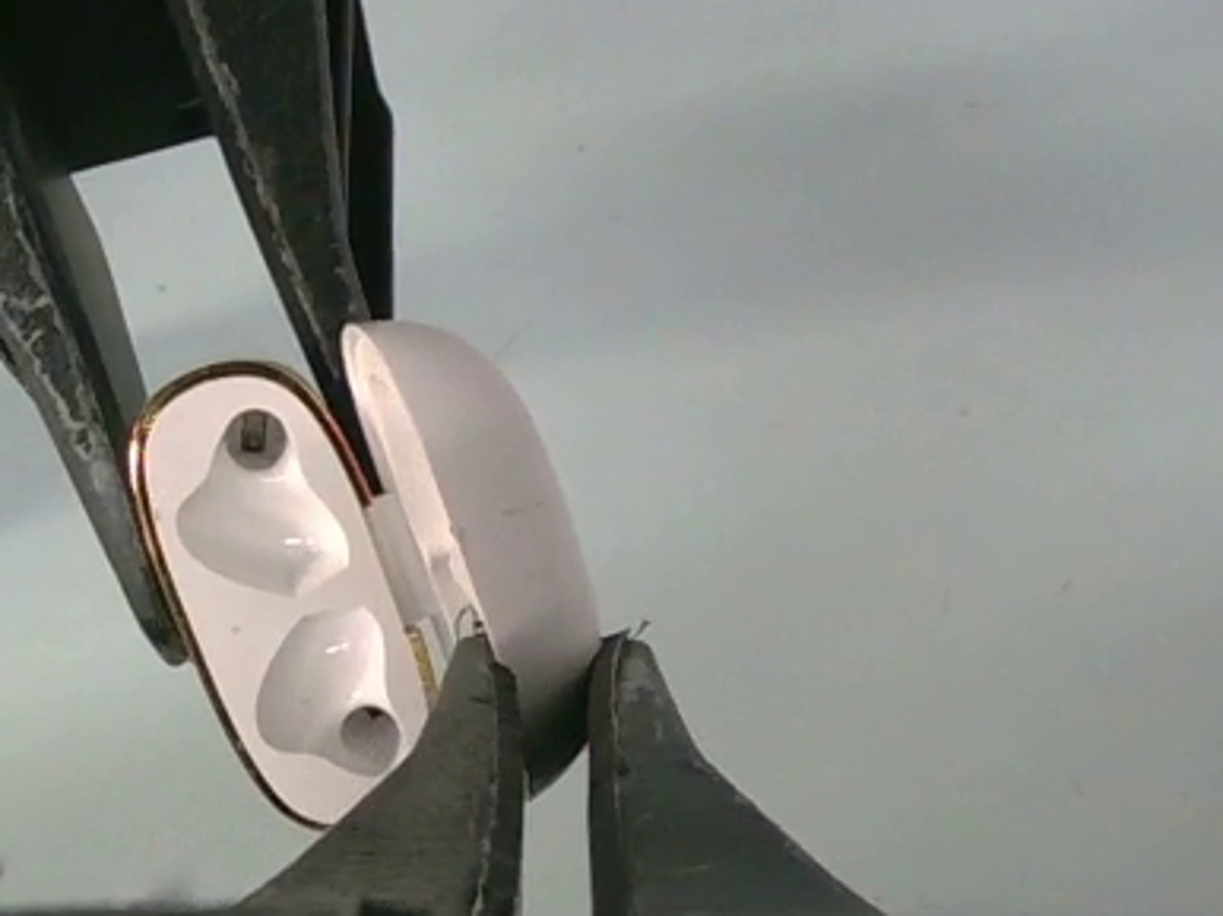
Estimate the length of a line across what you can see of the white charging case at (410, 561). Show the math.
Actual size ≈ 4.3 cm
Opposite edges: (182, 624), (567, 519)
Apparent size = sqrt((567 - 182)^2 + (624 - 519)^2) = 399 px
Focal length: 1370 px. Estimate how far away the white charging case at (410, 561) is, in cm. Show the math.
Distance = focal length * actual size / apparent size = 1370 * 4.3 / 399 = 14.8 cm
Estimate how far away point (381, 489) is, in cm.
14.5
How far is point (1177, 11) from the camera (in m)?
0.58
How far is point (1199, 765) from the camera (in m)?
0.43
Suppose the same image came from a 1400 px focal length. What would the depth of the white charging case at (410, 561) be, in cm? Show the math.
Distance = focal length * actual size / apparent size = 1400 * 4.3 / 399 = 15.1 cm
